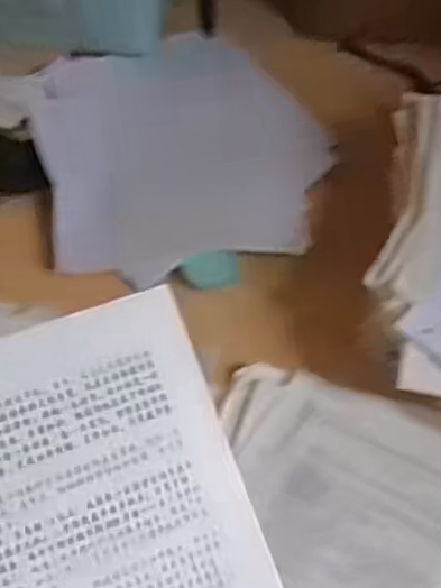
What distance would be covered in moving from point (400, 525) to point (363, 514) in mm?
32

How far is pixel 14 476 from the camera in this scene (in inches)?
11.18

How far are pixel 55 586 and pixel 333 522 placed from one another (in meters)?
0.358

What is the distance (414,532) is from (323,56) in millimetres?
665

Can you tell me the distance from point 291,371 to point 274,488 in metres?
0.123

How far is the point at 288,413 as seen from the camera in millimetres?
650

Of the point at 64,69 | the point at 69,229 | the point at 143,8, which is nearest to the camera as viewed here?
the point at 69,229

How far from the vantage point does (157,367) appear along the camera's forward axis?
0.306 m

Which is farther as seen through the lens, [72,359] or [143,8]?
[143,8]

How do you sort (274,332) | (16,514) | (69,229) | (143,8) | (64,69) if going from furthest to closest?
(143,8) > (64,69) > (69,229) > (274,332) > (16,514)

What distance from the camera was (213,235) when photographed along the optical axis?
835 millimetres

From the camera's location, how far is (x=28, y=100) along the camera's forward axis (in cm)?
85.1

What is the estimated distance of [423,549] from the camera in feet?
1.915

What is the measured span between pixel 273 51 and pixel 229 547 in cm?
84.4

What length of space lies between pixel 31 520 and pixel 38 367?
2.33 inches

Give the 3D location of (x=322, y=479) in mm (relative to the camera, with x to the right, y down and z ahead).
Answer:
(86, 156, 613)

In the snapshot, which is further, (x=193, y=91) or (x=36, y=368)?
(x=193, y=91)

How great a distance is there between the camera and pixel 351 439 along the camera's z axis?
64.1 centimetres

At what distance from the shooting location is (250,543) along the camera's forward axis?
29.7 centimetres

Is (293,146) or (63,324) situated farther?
(293,146)

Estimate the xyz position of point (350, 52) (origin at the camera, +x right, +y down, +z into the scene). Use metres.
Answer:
(0.174, -0.321, 1.020)

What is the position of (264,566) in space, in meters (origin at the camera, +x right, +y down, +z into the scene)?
(0.018, 0.111, 0.295)

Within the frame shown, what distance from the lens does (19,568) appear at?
27.8 cm
